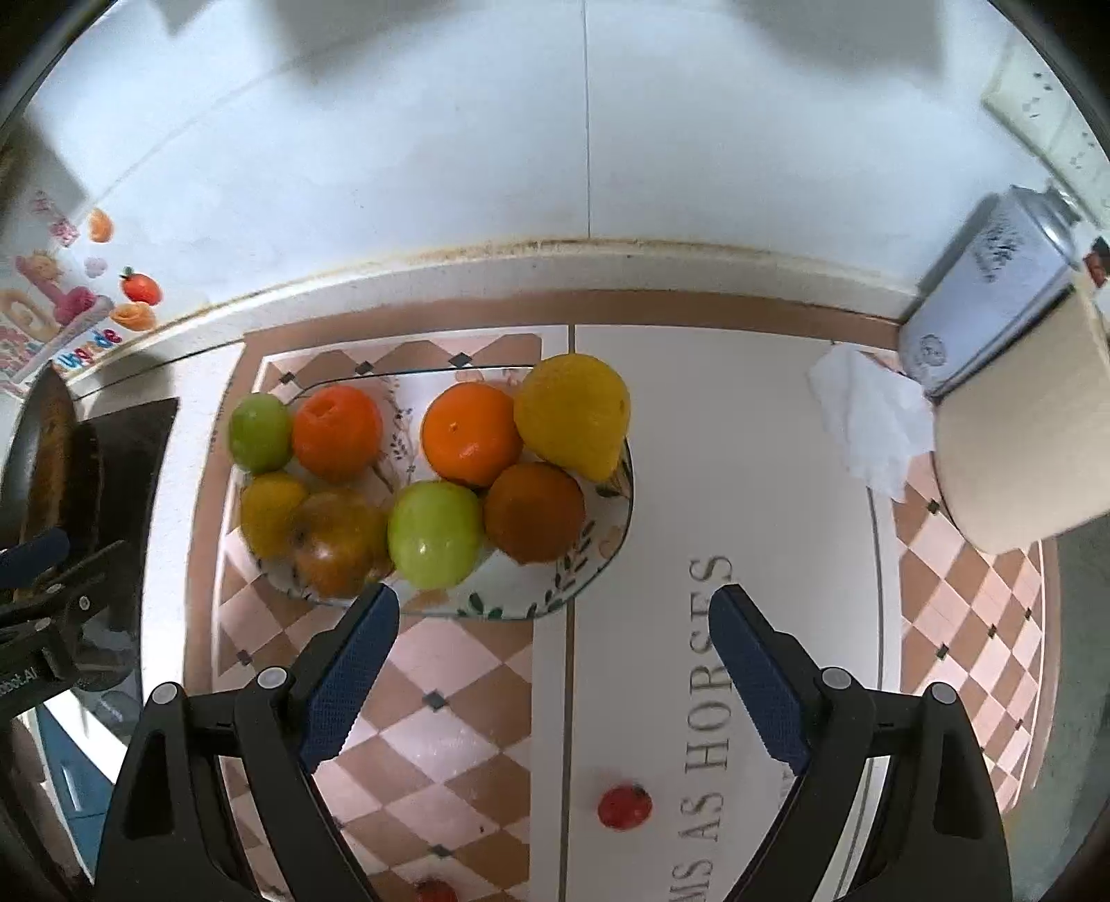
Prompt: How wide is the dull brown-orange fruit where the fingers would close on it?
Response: 2.1 in

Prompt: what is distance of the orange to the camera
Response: 9.0 in

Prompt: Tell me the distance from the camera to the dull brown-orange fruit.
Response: 8.3 in

